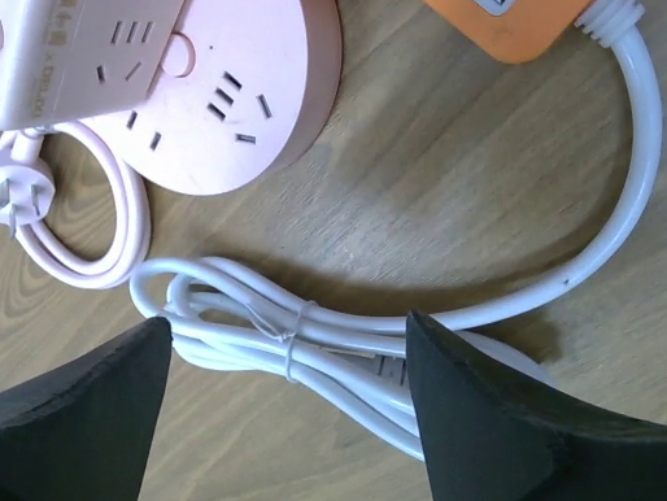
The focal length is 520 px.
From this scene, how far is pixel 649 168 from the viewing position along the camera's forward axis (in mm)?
155

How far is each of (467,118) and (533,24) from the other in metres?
0.043

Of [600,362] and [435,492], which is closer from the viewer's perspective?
[435,492]

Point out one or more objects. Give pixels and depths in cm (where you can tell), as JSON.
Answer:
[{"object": "tied white cable", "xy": [334, 362]}, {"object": "pink plug", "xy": [12, 191], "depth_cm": 23.9}, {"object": "round pink socket", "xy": [230, 100], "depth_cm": 17.3}]

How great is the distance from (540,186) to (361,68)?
0.242 feet

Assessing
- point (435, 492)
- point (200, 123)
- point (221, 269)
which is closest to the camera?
point (435, 492)

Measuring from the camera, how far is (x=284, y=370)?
0.674 ft

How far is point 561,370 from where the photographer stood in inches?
7.66

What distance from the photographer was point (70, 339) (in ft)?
0.981

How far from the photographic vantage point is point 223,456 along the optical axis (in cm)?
28.2

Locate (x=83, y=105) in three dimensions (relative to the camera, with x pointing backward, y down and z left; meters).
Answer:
(-0.155, -0.045, 0.078)

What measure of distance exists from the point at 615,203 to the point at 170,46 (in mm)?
154

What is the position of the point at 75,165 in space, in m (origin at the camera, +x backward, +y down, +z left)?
(-0.249, -0.043, 0.129)

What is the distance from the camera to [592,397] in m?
0.194

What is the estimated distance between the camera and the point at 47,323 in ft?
0.991

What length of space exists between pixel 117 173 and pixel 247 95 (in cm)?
9.1

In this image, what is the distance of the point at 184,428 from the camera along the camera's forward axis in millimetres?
286

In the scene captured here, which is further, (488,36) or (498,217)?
(498,217)
